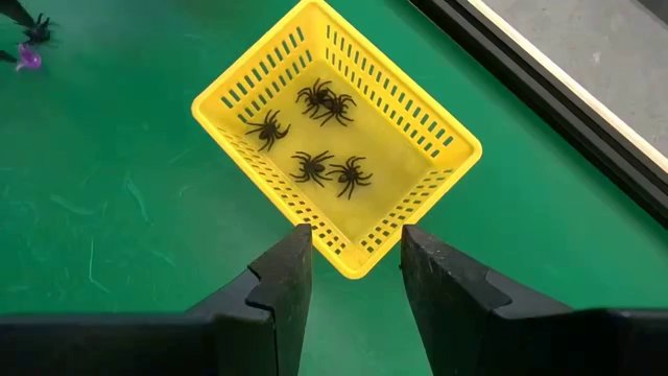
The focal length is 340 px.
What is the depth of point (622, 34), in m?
1.105
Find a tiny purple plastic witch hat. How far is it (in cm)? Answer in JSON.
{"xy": [31, 59], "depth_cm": 28.8}
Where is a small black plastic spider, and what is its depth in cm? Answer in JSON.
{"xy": [311, 167], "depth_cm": 26.1}
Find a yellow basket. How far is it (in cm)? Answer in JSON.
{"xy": [421, 150], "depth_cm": 25.6}
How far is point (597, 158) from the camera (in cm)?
24.9
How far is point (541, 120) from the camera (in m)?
0.260
